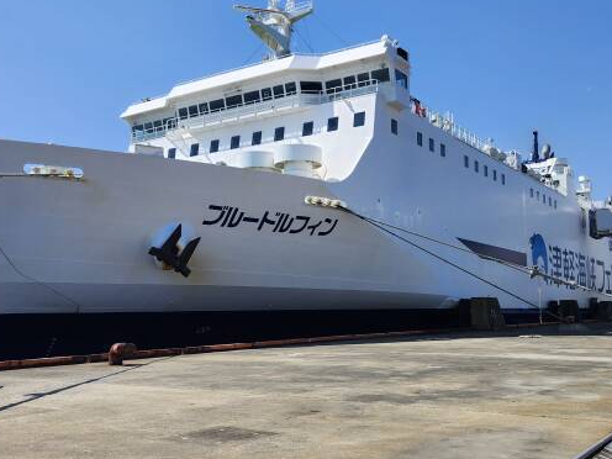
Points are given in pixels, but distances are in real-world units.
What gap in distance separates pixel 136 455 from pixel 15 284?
9678 mm

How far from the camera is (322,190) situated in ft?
56.0

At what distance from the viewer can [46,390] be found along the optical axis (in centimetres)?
879

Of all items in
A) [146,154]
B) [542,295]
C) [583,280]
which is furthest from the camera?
[583,280]

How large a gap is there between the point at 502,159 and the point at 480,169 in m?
3.90

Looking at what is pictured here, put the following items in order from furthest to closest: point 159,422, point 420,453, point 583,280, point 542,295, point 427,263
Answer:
point 583,280, point 542,295, point 427,263, point 159,422, point 420,453

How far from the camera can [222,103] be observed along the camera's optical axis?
22.9 meters

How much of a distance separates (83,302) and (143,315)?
5.08 ft

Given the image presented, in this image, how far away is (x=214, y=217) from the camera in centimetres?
1523

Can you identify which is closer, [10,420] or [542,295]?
[10,420]

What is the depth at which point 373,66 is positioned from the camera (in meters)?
21.1

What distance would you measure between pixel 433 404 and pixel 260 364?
523cm

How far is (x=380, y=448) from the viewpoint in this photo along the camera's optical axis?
203 inches

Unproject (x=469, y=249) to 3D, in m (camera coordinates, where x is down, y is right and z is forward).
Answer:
(0.78, 6.29, 24.03)

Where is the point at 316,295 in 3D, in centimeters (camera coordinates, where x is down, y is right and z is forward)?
(190, 31, 1807)

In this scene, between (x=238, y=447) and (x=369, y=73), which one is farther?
(x=369, y=73)

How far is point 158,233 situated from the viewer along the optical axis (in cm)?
1450

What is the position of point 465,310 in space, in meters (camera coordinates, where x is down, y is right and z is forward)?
(3.09, 6.12, 23.85)

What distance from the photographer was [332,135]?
2030cm

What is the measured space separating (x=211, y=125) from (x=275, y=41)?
4.77m

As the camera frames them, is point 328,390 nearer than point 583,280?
Yes

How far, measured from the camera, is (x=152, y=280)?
48.4ft

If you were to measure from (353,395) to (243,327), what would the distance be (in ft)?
31.5
